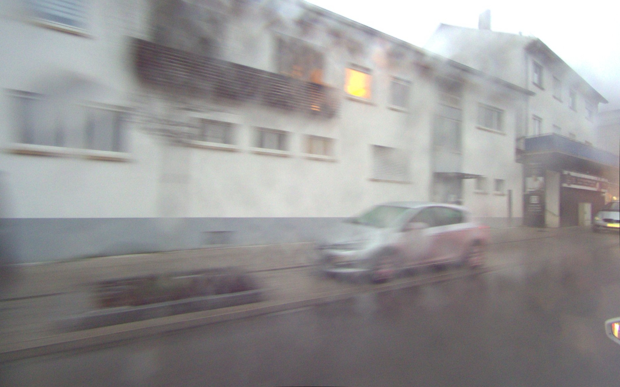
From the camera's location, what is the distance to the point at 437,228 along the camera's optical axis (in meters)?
6.71

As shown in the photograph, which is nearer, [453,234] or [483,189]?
[453,234]

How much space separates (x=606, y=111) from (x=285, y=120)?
54755 mm

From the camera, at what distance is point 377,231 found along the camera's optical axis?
19.9ft

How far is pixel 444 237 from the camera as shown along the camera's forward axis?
267 inches

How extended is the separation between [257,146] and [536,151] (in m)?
15.1

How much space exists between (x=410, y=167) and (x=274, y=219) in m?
6.33

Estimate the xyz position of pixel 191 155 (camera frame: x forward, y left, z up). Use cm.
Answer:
(870, 332, 107)

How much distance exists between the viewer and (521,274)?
56.9 feet

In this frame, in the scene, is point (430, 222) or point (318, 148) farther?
point (318, 148)

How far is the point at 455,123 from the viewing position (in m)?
15.2

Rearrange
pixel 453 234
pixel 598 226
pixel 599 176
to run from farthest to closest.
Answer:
1. pixel 599 176
2. pixel 598 226
3. pixel 453 234

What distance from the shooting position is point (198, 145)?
877 cm

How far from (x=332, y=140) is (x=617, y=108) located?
52.9 m

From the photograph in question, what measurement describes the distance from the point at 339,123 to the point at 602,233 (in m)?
14.1

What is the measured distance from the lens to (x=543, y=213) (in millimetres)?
18165

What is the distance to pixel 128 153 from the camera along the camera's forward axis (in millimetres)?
7949

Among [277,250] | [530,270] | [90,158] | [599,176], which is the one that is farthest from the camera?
[599,176]

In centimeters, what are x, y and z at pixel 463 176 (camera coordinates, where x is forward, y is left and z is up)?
(1509, -718, 89)

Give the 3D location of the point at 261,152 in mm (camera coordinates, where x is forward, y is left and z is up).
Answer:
(9755, 1554, 1279)

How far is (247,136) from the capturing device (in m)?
9.53

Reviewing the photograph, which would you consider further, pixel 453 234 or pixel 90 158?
pixel 90 158

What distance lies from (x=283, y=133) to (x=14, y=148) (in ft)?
21.6
